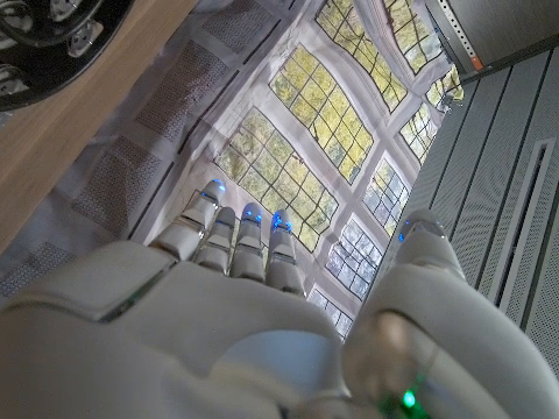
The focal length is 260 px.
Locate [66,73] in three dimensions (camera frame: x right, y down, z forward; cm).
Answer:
(-19.7, -11.6, 24.0)

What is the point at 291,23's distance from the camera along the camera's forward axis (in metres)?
0.67

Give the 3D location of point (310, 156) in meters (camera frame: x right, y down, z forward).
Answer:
(0.081, -0.127, 0.685)

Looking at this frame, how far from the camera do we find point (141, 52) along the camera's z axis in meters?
0.49

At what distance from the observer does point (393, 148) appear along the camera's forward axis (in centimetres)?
86.1

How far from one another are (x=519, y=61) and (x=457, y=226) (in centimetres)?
119.4

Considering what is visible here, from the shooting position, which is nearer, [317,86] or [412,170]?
[317,86]

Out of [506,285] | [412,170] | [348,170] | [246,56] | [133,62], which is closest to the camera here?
[133,62]

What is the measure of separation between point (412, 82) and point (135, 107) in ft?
2.91

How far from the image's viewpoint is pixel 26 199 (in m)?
0.41

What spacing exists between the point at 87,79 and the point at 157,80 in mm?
204

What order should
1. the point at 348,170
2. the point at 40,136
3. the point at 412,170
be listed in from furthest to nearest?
1. the point at 412,170
2. the point at 348,170
3. the point at 40,136

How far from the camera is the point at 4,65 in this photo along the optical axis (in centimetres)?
19.5

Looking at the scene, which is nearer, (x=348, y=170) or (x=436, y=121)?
(x=348, y=170)

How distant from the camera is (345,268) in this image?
79.2cm

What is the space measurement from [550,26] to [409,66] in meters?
1.50

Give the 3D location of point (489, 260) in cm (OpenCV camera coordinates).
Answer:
(104.1, 23.4, 128.9)

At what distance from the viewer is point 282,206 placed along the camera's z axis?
64.6 cm

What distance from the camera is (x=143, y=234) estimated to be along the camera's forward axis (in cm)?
52.7

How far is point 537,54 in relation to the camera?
170.7 cm

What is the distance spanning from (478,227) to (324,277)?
1164mm

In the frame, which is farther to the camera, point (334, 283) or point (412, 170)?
point (412, 170)

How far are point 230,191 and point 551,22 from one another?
89.29 inches
